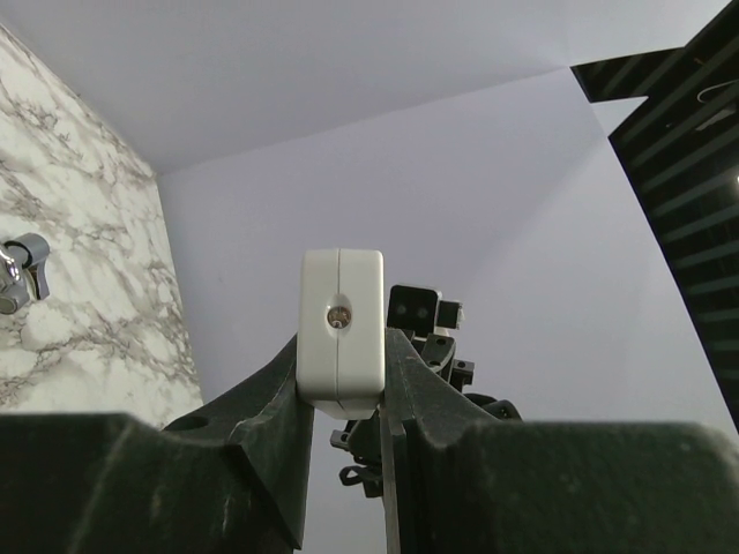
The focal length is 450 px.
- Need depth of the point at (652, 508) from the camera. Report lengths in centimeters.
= 3.0
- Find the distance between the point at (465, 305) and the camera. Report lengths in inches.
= 34.5
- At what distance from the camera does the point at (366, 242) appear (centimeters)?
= 91.4
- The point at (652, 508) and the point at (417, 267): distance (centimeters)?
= 87.2
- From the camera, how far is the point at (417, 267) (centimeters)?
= 89.8
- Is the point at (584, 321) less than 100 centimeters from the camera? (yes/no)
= Yes
